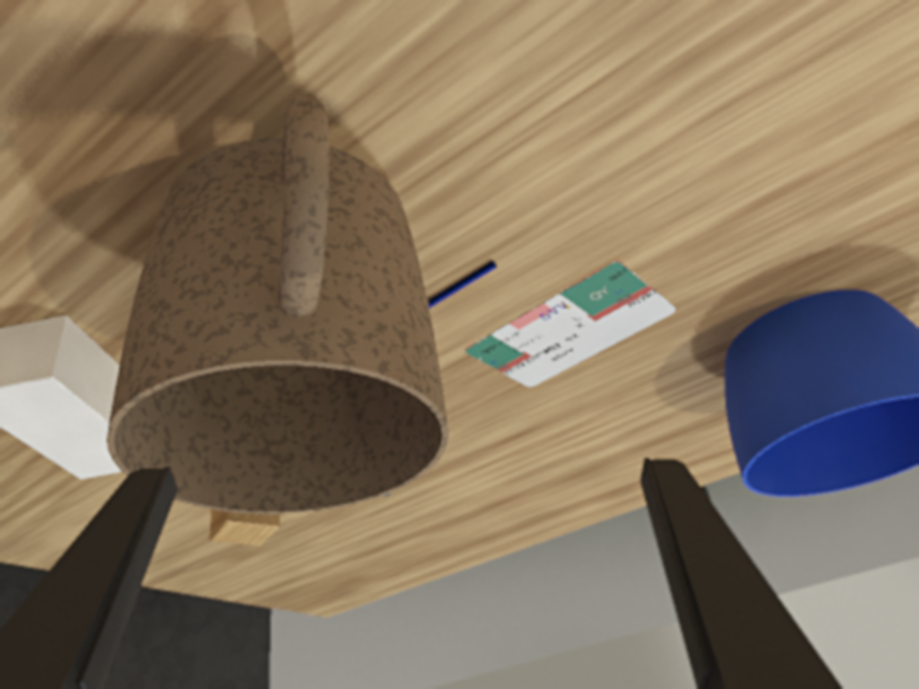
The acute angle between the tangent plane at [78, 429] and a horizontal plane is 0 deg.
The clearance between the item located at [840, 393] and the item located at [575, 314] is 0.04 m.
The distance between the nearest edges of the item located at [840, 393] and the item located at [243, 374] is 0.16 m.
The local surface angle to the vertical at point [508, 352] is 90 deg.
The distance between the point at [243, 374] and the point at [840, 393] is 0.24 m.
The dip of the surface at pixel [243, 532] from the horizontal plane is 2 deg.
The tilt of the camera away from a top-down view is 56 deg.
